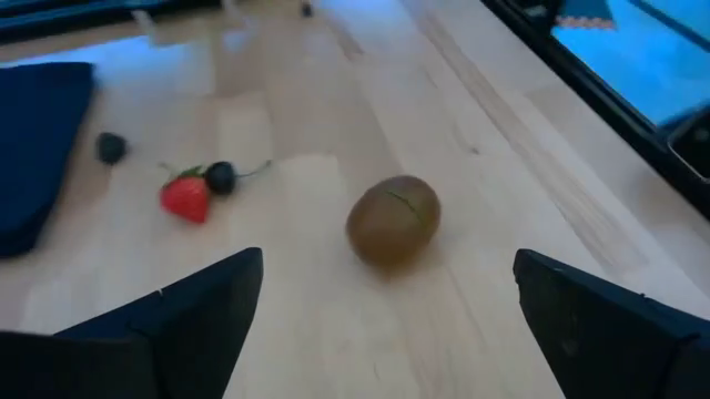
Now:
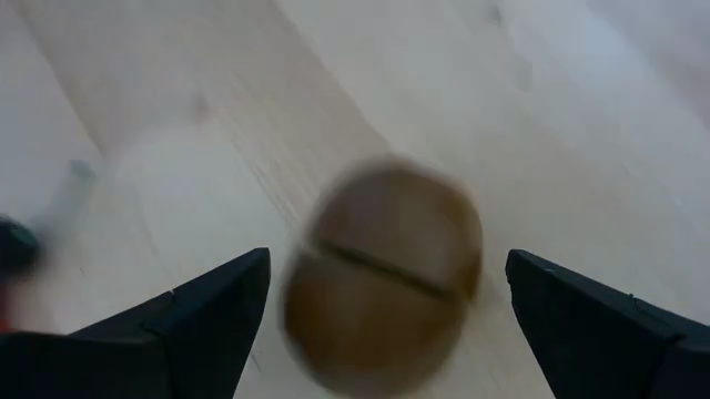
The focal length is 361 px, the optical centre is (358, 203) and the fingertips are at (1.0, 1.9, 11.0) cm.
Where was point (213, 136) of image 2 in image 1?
[330, 165]
